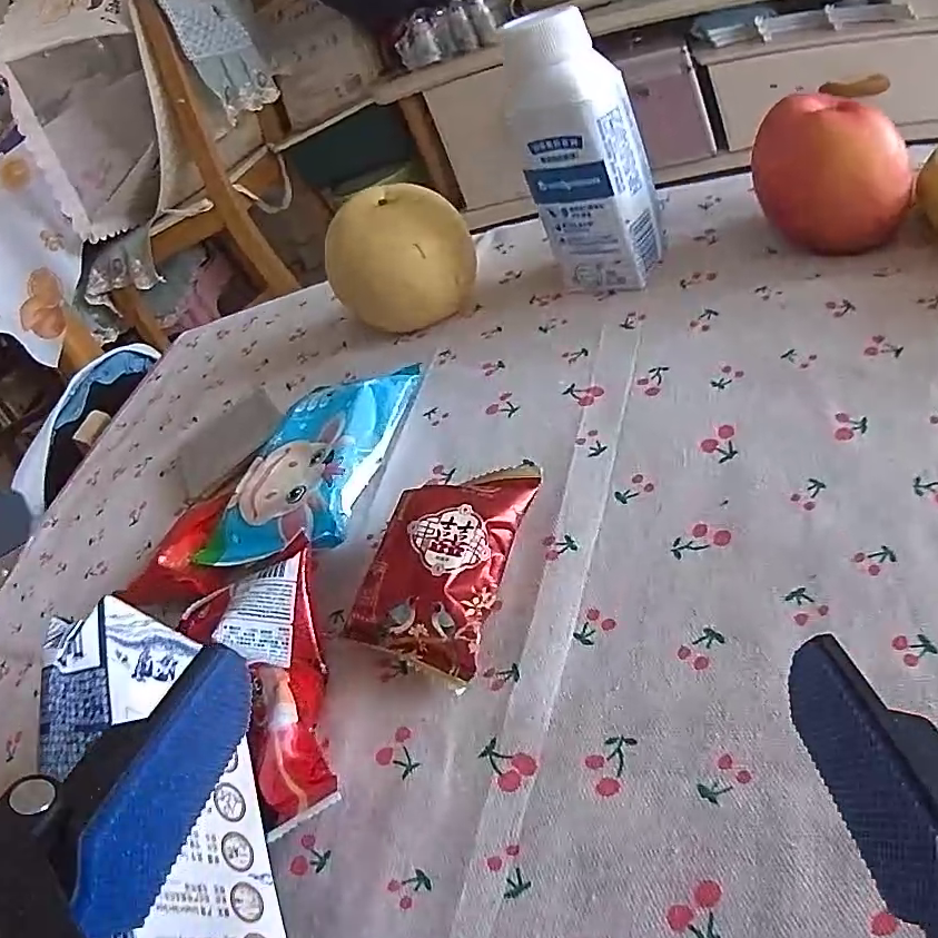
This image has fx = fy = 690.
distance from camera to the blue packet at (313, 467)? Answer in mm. roughly 267 millimeters
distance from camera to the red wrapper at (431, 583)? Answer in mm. roughly 203 millimeters
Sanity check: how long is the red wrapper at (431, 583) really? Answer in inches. roughly 2.4 inches
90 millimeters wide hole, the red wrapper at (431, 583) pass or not yes
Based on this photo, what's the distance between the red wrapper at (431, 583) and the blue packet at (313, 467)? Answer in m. roughly 0.092 meters
